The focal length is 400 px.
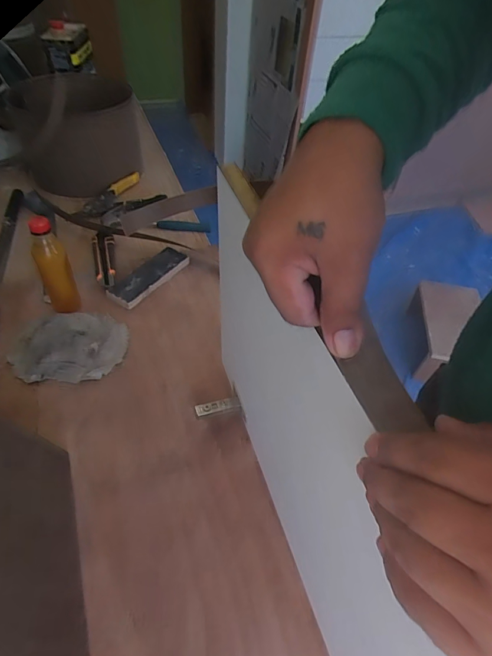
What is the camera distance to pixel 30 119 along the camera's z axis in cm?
95.9

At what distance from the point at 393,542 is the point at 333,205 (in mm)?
161

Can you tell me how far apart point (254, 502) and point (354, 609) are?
0.575 feet

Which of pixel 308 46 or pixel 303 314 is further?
pixel 308 46

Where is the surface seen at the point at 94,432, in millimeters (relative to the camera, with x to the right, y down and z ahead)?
(-220, 153, 576)

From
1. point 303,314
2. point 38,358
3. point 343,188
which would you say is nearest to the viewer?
point 343,188

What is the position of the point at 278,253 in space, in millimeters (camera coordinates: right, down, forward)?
(18, -41, 218)

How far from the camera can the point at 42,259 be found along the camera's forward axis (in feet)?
2.093

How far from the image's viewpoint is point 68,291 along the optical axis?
2.238 feet

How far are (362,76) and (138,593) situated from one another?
52.4cm

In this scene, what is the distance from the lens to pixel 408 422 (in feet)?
0.727

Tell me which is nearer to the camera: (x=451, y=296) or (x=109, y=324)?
(x=109, y=324)

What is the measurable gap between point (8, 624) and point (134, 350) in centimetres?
39.9

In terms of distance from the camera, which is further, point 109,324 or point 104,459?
point 109,324

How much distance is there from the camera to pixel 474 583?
0.137 m

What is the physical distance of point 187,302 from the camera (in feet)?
2.486

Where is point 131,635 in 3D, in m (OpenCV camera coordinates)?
(-0.121, 0.325, 0.418)

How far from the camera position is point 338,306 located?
226 mm

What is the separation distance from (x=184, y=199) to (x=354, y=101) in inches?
18.63

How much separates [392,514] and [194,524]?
0.383m

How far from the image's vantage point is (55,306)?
2.304 feet

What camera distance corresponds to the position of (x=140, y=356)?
66.0 cm

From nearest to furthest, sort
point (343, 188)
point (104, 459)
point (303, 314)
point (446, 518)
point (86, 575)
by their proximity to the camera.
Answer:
point (446, 518)
point (343, 188)
point (303, 314)
point (86, 575)
point (104, 459)
